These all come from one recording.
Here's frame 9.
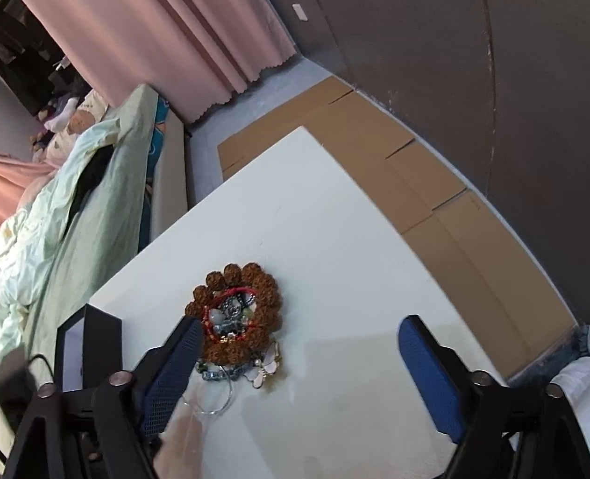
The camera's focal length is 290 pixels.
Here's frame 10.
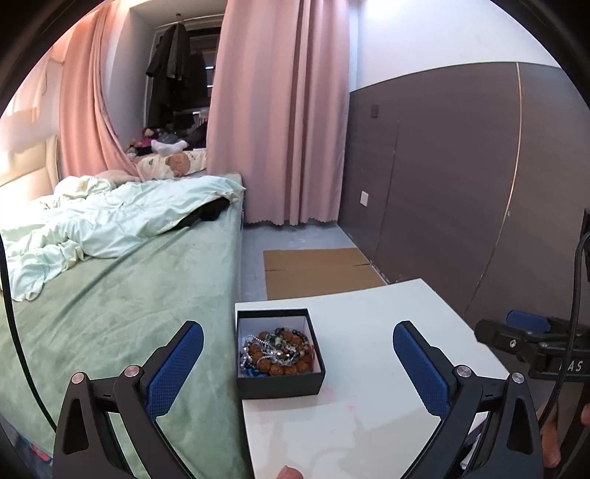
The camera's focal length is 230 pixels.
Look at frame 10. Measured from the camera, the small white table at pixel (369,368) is 30.0 cm away.
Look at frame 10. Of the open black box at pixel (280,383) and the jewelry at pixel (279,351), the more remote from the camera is the jewelry.
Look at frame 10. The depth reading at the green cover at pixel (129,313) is 34.3 cm.
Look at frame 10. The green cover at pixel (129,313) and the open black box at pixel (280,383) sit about 32.7 cm from each other.
